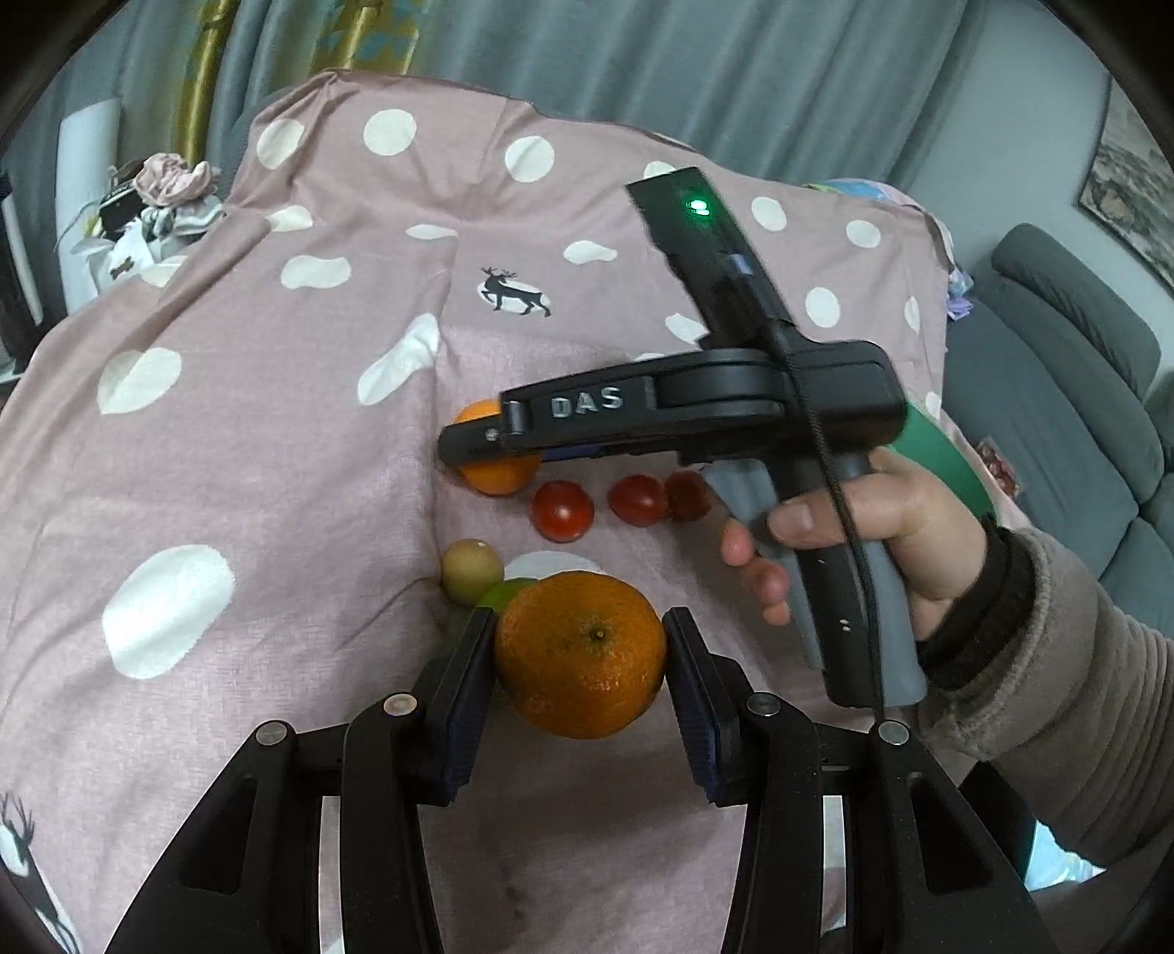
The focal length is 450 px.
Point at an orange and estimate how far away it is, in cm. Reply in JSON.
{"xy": [580, 647], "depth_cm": 9.5}
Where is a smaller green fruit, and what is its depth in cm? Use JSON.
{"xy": [470, 564], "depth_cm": 16.7}
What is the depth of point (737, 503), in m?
0.15
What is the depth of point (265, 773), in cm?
5.1
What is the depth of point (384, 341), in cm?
27.8
